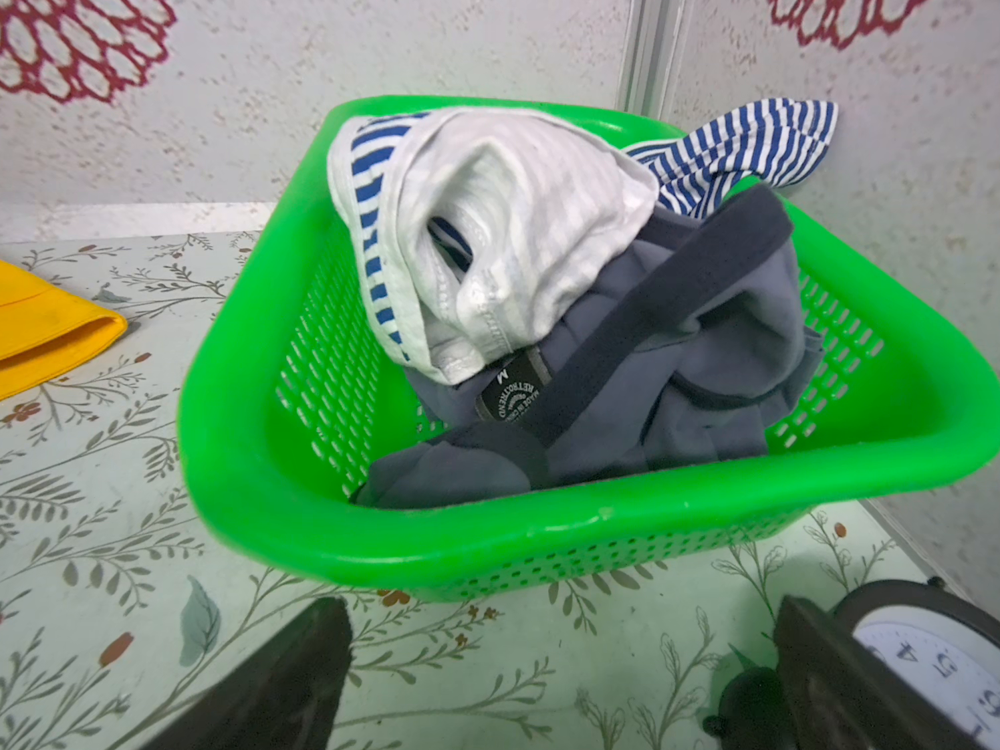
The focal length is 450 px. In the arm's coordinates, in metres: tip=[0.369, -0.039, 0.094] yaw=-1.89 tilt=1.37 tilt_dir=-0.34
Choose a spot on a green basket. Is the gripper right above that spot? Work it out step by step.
Green basket: pixel (553, 533)
Going straight down, the gripper lands at: (543, 748)
Error right in the image ~ -0.001 m
Error up in the image ~ 0.016 m
Image right, in the arm's axes = (cos(yaw), sin(yaw)) = (cos(-1.89), sin(-1.89)) = (-0.314, -0.949)
Image up, in the arm's axes = (-sin(yaw), cos(yaw)) = (0.949, -0.314)
Move = error right * image right + error up * image up = -0.001 * (-0.314, -0.949) + 0.016 * (0.949, -0.314) = (0.015, -0.004) m
New position = tip + move = (0.369, -0.039) + (0.015, -0.004) = (0.384, -0.043) m
Distance to move = sqrt(0.015**2 + (-0.004)**2) = 0.016 m
Lined up (within 0.02 m)? 0.016 < 0.02, so yes
